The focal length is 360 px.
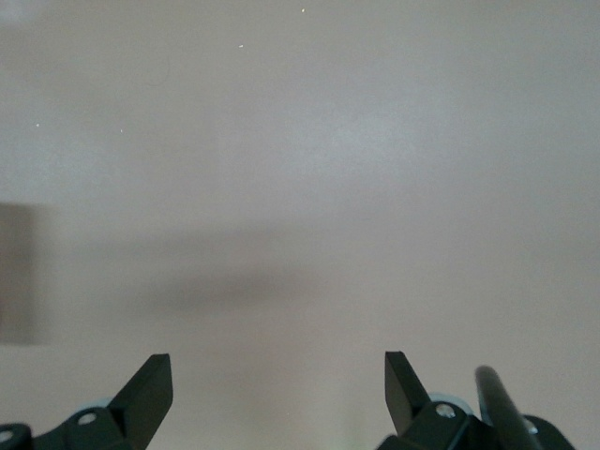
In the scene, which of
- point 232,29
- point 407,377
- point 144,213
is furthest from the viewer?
point 144,213

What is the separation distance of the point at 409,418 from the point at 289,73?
22.30 inches

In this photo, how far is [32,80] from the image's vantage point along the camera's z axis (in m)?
0.586

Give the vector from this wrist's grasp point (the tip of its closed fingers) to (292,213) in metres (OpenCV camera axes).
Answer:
(-0.007, -0.082, 0.454)

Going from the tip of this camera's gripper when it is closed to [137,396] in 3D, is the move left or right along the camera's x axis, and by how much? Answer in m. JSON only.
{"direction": "left", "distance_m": 0.044}

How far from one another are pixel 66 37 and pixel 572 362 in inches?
40.79

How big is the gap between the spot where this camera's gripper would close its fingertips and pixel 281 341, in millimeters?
506

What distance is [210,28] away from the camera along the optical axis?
0.578 meters

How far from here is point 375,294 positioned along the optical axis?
2.091ft

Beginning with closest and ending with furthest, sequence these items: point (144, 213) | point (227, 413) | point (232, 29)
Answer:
point (232, 29)
point (144, 213)
point (227, 413)

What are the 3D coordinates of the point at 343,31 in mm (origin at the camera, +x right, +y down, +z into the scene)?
(66, -314, 579)

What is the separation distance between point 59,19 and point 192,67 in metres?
0.222

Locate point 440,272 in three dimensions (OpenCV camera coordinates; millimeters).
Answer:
(241, 80, 633)

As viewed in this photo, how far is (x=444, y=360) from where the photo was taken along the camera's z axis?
0.654m

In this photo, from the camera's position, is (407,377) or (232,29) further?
(232,29)

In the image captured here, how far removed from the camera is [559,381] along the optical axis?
0.661 meters

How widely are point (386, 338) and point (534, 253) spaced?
0.299m

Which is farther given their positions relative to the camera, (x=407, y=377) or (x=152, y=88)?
(x=152, y=88)

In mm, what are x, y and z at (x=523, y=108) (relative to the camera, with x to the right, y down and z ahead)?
(367, -196, 597)

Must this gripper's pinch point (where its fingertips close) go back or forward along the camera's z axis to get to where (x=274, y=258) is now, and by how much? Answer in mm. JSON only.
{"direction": "forward", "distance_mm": 464}

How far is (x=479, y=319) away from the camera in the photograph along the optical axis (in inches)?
25.36

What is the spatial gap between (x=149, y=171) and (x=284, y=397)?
466 millimetres

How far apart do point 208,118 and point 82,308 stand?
0.403m

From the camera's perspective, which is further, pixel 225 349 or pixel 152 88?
pixel 225 349

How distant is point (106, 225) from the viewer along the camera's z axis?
61.9cm

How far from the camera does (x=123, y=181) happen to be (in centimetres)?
60.9

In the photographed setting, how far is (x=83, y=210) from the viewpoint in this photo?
61.5 centimetres
